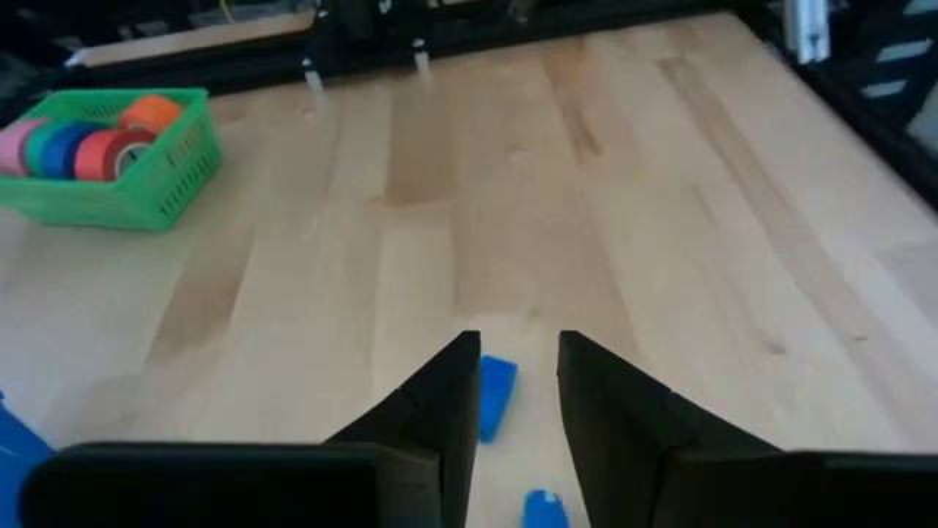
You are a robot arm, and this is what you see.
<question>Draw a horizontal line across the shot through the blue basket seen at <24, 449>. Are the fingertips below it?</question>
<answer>No.</answer>
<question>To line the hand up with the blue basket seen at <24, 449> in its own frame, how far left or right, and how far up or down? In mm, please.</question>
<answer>Left by 218 millimetres, down by 97 millimetres.</answer>
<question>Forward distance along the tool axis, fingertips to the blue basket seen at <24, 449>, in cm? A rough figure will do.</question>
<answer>About 8 centimetres.</answer>
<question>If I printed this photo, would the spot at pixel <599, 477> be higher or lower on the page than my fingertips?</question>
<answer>Lower.</answer>
